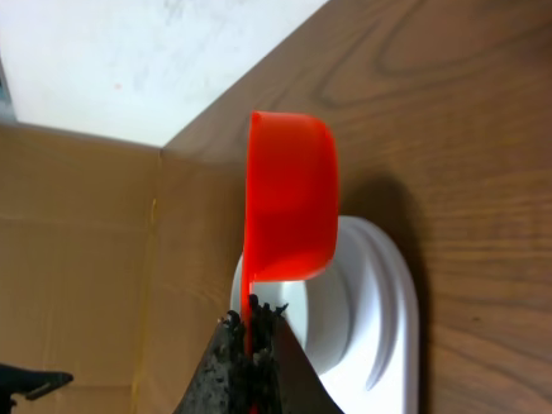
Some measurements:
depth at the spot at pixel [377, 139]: 354 millimeters
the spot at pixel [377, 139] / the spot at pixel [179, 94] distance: 477 millimeters
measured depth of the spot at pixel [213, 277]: 644 millimeters
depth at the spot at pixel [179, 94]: 726 millimeters
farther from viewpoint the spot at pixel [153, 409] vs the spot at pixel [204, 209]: the spot at pixel [153, 409]
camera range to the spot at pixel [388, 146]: 343 millimeters
